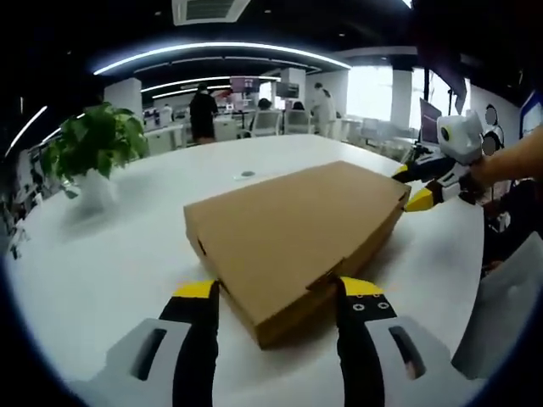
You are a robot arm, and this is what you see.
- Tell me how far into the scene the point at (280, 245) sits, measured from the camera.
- 0.130 metres.
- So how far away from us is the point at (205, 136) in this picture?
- 2.487 metres.
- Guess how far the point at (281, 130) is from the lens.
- 3.263 metres.
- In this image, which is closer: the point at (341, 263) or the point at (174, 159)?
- The point at (341, 263).
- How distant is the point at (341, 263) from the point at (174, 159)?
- 0.798 metres.
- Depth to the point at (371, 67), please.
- 3.625 metres.
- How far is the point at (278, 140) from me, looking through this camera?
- 0.970 metres.
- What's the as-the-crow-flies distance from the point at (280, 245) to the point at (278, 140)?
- 0.922 metres.
